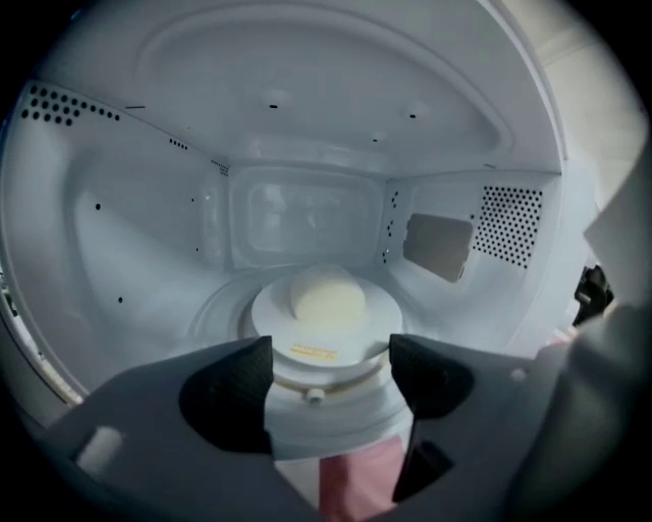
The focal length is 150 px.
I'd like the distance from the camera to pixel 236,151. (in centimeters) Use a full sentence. The estimated depth of pixel 236,151 from the camera is 16.0 centimeters.
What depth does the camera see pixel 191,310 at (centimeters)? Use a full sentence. The depth of pixel 191,310 is 13.2 centimeters.
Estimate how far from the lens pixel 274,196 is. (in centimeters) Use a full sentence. Pixel 274,196 lies at roughly 24.2 centimeters from the camera.
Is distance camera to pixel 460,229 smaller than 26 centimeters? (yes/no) yes
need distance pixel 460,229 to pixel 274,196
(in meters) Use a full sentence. The distance separating pixel 460,229 and pixel 274,196 is roughly 0.273 meters.
